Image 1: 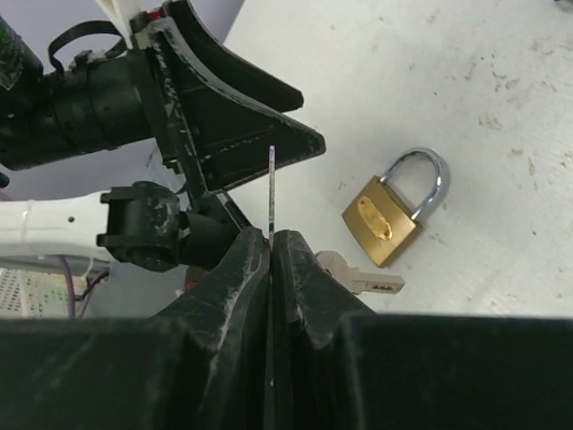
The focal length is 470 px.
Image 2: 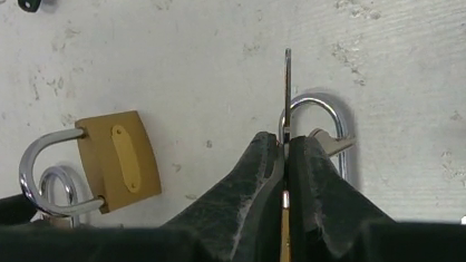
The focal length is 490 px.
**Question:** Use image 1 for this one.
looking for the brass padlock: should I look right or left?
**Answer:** Right.

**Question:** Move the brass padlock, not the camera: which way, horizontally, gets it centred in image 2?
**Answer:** Right.

